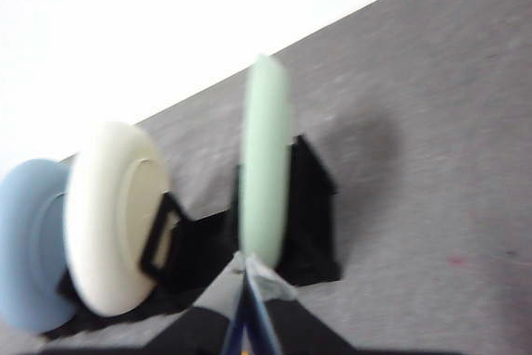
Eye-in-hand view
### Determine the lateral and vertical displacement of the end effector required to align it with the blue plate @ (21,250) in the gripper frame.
22.4 centimeters left, 13.9 centimeters down

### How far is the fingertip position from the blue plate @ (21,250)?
roughly 36.5 centimeters

